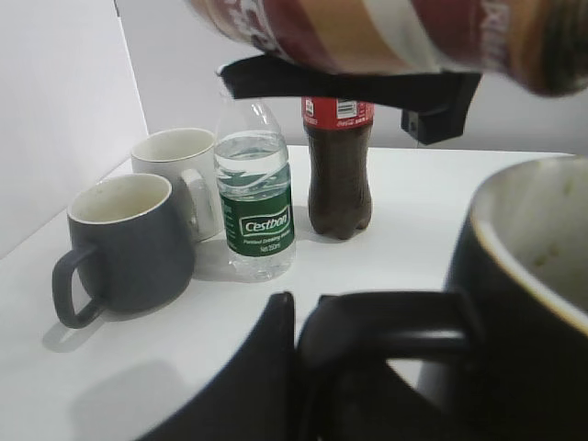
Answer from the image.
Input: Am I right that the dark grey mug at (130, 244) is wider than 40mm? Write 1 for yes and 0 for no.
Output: 1
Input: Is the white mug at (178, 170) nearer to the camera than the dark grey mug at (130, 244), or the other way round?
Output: the dark grey mug
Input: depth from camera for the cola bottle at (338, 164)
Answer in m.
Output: 0.397m
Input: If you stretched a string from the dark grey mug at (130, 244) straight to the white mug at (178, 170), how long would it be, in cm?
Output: 9.9cm
